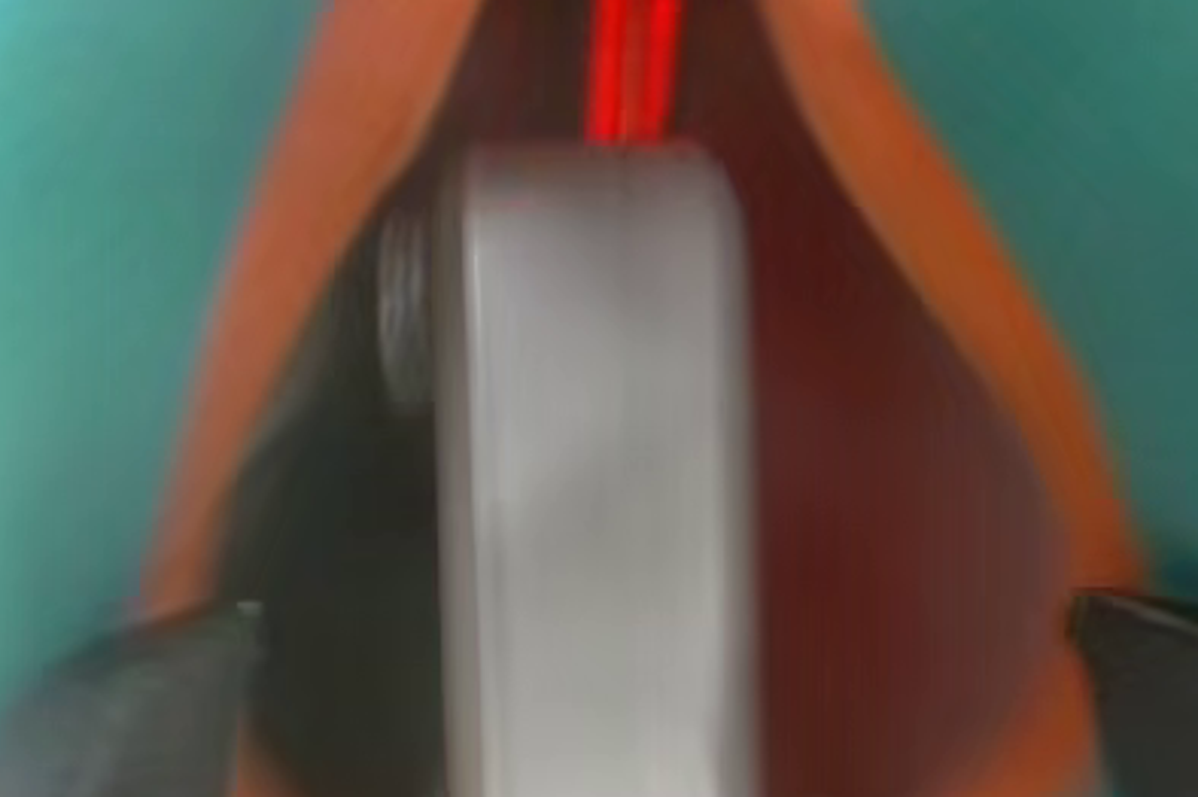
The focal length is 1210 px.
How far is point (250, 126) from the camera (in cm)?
8.1
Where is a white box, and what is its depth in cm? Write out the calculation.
Location: (591, 576)
Edge pixels: (441, 608), (751, 601)
Size in pixels = √((751 − 441)² + (608 − 601)²) = 310 px
Actual size ≈ 2.5 cm
Depth = focal length × actual size / size in pixels = 1210 × 2.5 / 310 = 9.8 cm
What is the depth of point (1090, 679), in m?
0.098
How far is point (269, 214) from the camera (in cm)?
8.4
